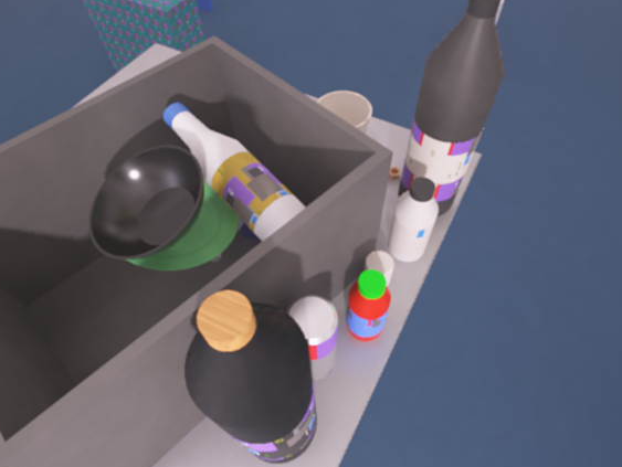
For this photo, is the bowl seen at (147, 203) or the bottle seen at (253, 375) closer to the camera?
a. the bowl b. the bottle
b
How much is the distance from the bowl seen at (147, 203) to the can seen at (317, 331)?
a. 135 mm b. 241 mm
b
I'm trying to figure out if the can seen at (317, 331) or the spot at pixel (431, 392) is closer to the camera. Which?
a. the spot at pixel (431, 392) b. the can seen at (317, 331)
b
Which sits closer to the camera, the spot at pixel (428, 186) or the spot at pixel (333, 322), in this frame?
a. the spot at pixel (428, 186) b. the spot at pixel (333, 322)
b
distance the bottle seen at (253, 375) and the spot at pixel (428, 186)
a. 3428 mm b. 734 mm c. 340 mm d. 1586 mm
c
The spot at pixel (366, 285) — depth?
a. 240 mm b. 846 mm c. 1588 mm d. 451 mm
d
